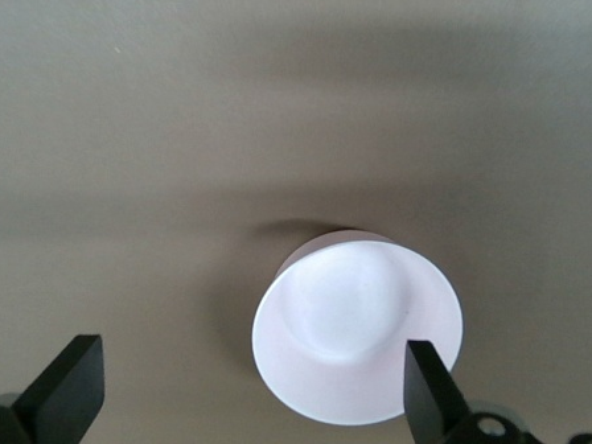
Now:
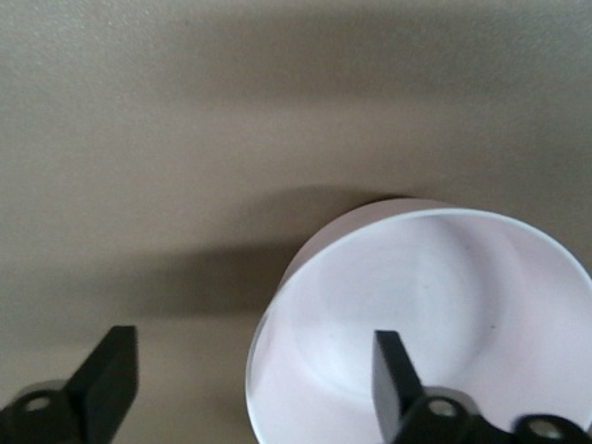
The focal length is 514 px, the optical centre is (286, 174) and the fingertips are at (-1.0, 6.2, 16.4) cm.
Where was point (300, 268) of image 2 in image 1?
[288, 268]
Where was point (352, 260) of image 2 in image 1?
[320, 266]
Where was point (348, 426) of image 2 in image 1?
[311, 369]
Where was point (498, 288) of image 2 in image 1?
[409, 288]
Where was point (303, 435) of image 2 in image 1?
[284, 368]
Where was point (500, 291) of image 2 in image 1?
[410, 290]
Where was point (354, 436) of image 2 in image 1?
[316, 373]
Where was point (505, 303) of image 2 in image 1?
[414, 299]
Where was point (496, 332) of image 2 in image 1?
[408, 315]
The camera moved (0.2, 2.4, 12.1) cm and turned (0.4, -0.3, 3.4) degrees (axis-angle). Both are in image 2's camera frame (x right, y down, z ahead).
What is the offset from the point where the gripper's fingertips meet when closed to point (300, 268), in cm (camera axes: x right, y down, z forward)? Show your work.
Same point in image 1: (288, 268)
Lens distortion: small
Without the rotation = (288, 268) rotated by (-0.4, 0.3, -3.4) degrees = (296, 271)
Shift in x = 296 - 300 = -4 px, too small to triangulate
Depth by eye: about 15.4 cm
Right of the camera = (x - centre x) * depth / focal length = (300 - 286) * 15.4 / 514 = 0.4 cm
Down from the camera = (y - centre y) * depth / focal length = (268 - 174) * 15.4 / 514 = 2.8 cm
From the fingertips = (right, down, depth) - fingertips = (0.4, 2.8, 15.4) - (-1.0, 6.2, 16.4) = (1.4, -3.4, -1.0) cm
If I closed now, would that point be between the fingertips? no
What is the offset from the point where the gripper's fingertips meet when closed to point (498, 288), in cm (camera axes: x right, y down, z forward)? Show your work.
Same point in image 1: (409, 288)
Lens distortion: small
Without the rotation = (409, 288) rotated by (-0.4, 0.3, -3.4) degrees = (419, 284)
Shift in x = 419 - 498 = -79 px
Pixels from centre = 419 - 286 = 133 px
Depth = (focal length * move right - pixels from centre * move ahead) / shift = (514 * 0.2 - 133 * 12.1) / (-79) = (102.8 - 1609.3) / (-79) = -1506.5 / (-79) = 19.1 cm
Right of the camera = (x - centre x) * depth / focal length = (498 - 286) * 19.1 / 514 = 7.9 cm
Down from the camera = (y - centre y) * depth / focal length = (288 - 174) * 19.1 / 514 = 4.2 cm
From the fingertips = (right, down, depth) - fingertips = (7.9, 4.2, 19.1) - (-1.0, 6.2, 16.4) = (8.9, -2.0, 2.7) cm
If I closed now, would that point be between the fingertips? no
